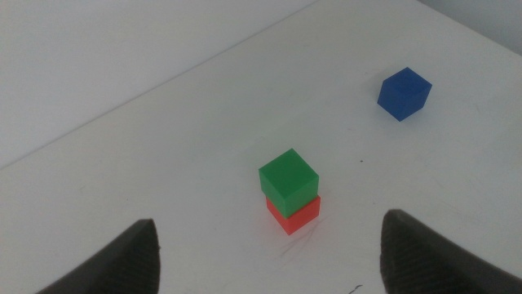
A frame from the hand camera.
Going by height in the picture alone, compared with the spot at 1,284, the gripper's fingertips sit higher.
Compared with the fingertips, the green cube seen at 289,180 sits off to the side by 3 cm to the right.
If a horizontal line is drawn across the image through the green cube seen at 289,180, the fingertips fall below it.
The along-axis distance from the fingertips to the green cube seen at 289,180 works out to 27 cm.
